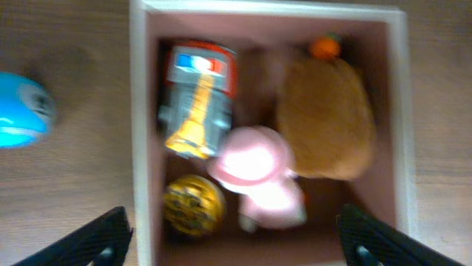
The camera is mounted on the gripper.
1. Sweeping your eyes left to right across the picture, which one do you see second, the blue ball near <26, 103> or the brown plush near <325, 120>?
The brown plush
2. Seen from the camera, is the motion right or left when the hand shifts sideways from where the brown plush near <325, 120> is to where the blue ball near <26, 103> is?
Left
